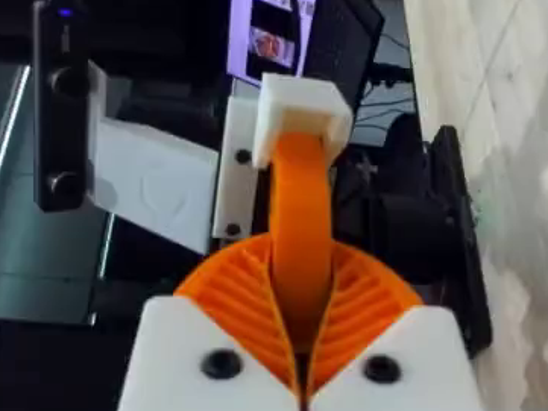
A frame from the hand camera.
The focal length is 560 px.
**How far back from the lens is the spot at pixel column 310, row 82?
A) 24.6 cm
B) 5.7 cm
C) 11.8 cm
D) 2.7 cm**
A

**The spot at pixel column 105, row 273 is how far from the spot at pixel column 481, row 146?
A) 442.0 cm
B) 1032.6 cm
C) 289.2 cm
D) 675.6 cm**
C

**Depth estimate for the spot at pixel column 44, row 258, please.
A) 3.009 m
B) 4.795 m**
A

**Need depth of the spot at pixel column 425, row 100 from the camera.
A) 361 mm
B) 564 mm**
B

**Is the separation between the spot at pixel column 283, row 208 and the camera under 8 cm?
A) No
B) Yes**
A

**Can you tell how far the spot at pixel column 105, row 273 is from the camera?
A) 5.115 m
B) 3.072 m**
B

